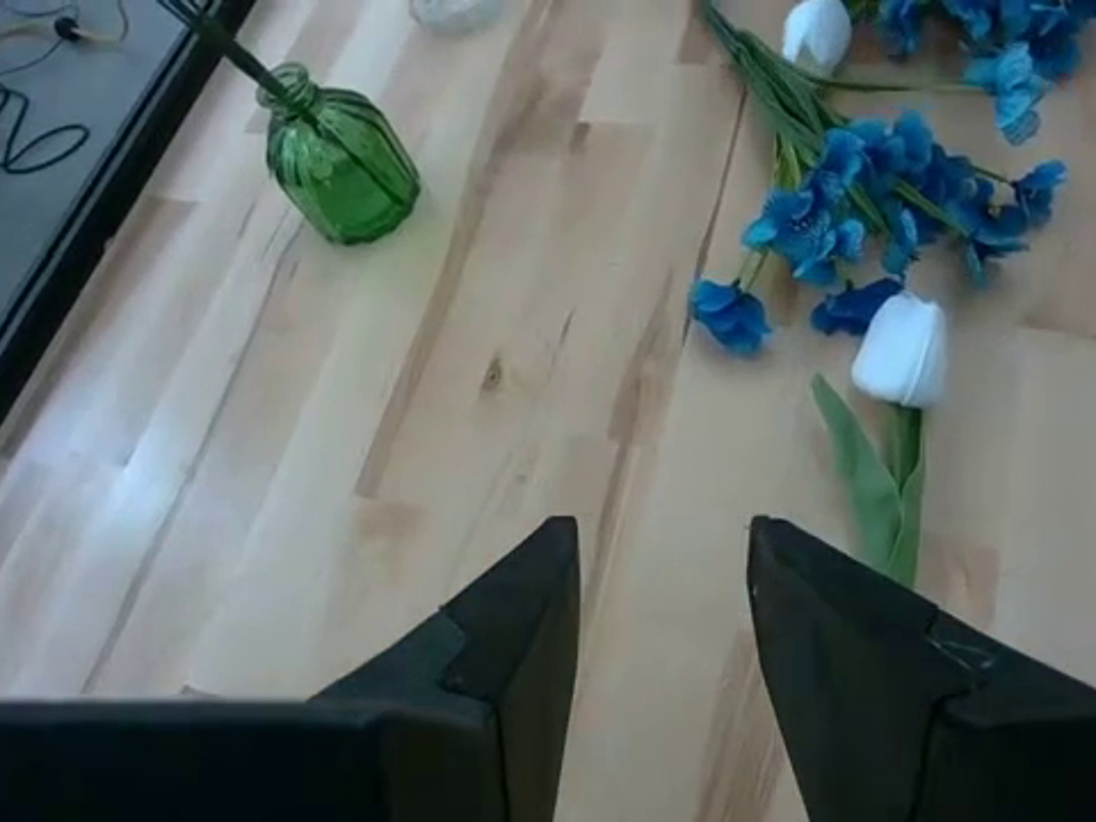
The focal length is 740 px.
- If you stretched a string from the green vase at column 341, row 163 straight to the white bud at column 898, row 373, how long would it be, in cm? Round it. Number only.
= 27
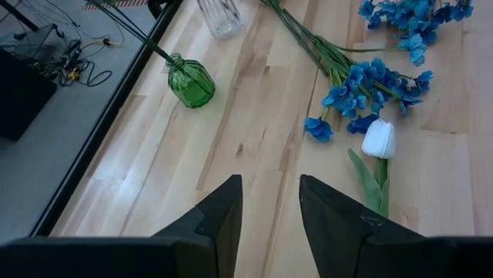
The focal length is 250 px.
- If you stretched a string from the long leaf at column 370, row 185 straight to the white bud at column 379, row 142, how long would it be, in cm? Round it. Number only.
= 5
